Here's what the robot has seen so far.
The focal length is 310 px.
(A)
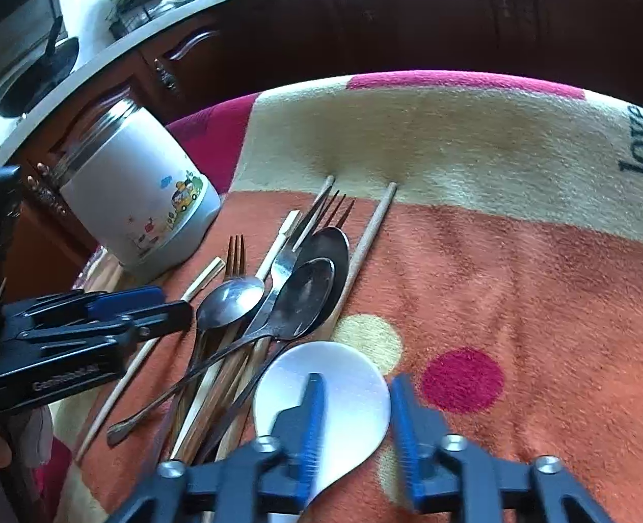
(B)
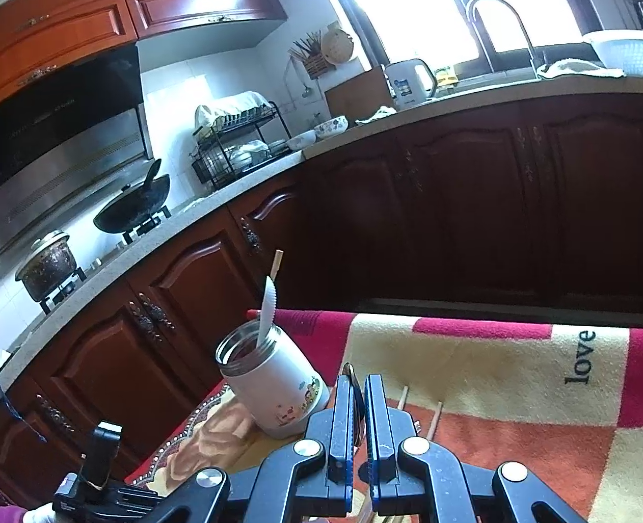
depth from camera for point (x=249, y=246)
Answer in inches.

about 41.2 inches

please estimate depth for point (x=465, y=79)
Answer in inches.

about 45.2 inches

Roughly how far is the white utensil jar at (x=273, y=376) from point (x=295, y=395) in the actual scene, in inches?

about 1.5 inches

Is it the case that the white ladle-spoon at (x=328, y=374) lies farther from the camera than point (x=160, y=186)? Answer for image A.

nope

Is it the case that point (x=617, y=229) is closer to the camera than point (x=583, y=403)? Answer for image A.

nope

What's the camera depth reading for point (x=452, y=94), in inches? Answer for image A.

about 6.4 inches

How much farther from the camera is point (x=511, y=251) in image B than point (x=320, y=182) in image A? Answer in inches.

25.6 inches

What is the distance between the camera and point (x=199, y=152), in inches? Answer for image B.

about 55.9 inches

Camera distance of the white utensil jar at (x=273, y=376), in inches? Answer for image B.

about 12.8 inches

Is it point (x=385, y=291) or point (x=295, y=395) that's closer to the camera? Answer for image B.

point (x=295, y=395)

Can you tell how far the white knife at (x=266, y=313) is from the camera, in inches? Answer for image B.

about 13.4 inches

